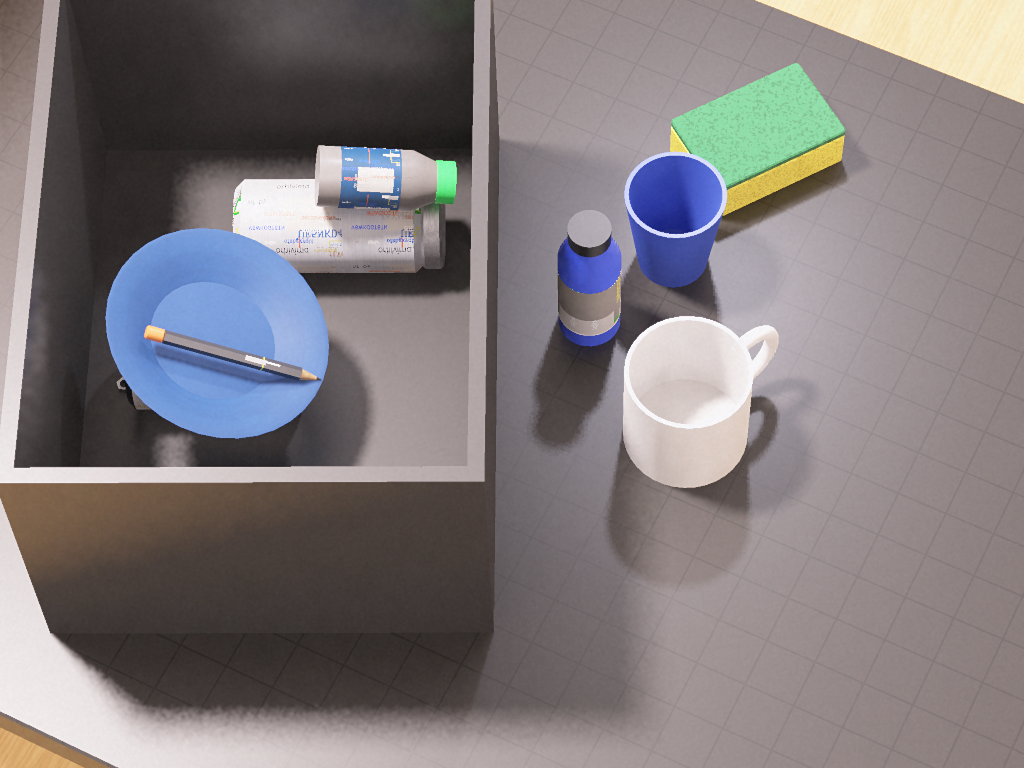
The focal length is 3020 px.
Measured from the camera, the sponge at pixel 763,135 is 2.18 m away.
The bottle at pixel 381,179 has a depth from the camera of 2.08 m.
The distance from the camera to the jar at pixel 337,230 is 2.12 m.
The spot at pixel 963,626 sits 2.03 m from the camera.
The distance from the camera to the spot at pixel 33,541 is 1.92 m.
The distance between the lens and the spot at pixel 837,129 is 2.18 m.
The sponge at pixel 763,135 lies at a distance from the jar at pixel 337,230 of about 0.32 m.
